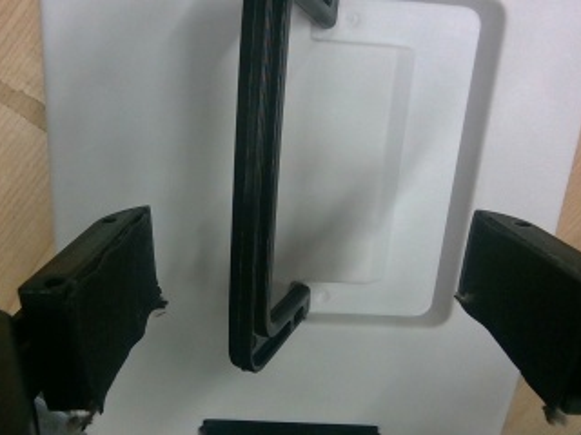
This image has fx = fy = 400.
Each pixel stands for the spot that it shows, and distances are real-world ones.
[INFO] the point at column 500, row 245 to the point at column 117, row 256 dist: 3 inches.
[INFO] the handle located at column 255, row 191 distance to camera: 4 inches.
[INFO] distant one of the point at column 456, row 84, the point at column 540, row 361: The point at column 456, row 84.
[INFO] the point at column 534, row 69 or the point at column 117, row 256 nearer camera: The point at column 117, row 256.
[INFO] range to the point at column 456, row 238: 6 inches.
